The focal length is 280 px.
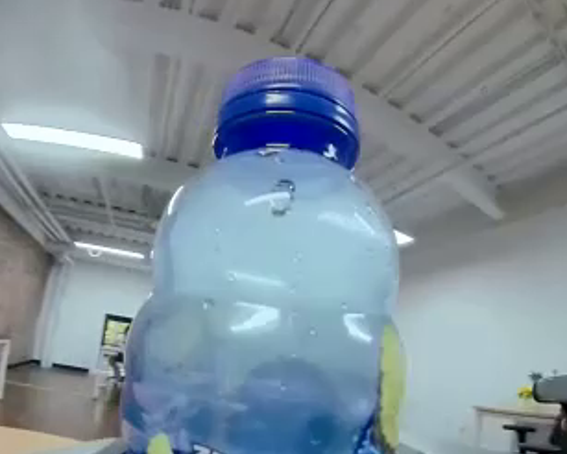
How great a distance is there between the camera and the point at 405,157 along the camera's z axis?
103.63 inches

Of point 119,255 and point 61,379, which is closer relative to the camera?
point 61,379

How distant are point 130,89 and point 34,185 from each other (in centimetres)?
255.6

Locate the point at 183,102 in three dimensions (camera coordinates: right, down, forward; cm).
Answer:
(-79.0, -105.8, 221.3)

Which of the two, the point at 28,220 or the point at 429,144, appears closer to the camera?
the point at 429,144

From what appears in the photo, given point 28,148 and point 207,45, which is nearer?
point 207,45

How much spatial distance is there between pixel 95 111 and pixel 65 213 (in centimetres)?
215.3

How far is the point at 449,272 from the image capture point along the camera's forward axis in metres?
3.182

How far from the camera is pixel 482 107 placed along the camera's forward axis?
1.972 metres

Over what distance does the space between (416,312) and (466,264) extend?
0.888 m

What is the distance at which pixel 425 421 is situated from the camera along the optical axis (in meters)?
2.700

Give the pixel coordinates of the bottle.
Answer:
(261, 430)

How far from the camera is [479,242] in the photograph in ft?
9.659

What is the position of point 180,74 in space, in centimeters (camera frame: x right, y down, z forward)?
(-73.4, -117.2, 196.7)

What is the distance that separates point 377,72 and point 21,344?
584.1 cm

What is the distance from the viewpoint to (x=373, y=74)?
1.914 m

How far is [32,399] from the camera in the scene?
6.394ft

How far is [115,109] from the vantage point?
7.295 ft
